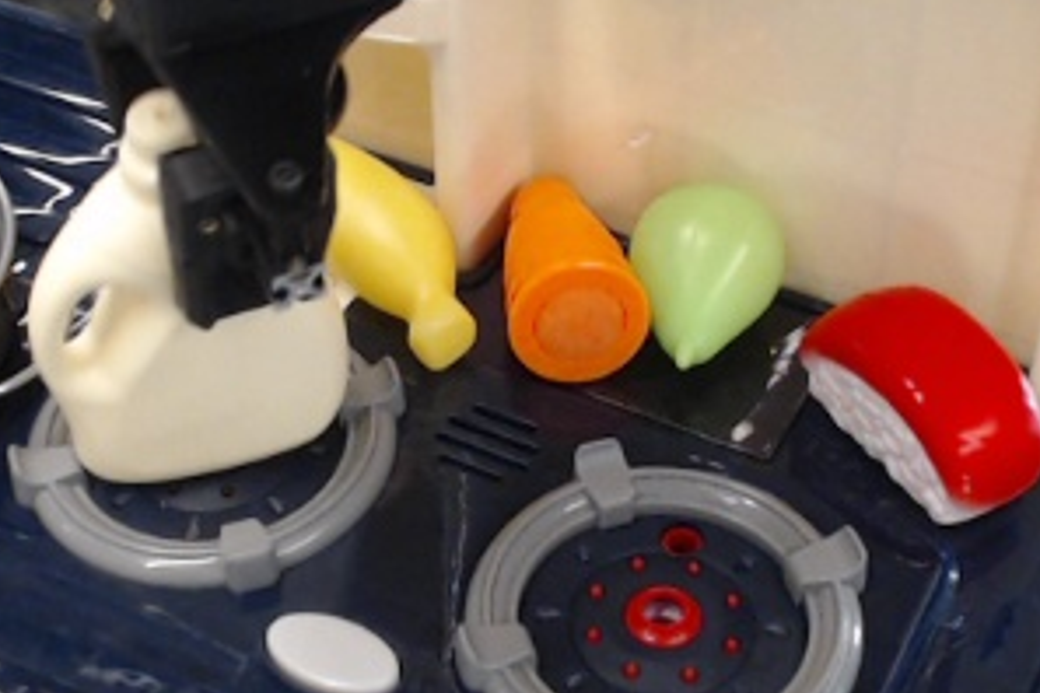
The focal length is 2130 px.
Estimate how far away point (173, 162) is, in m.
0.368
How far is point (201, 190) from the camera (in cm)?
36.2
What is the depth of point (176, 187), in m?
0.364
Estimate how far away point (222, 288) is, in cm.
40.0
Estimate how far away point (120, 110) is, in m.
0.418
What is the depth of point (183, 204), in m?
0.362
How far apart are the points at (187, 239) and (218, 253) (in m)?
0.007
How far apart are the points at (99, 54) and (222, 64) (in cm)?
5.6
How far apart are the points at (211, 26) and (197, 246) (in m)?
0.039
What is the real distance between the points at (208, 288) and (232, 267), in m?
0.013
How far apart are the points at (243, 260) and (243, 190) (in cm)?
3.4
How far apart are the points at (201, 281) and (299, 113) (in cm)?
4.5
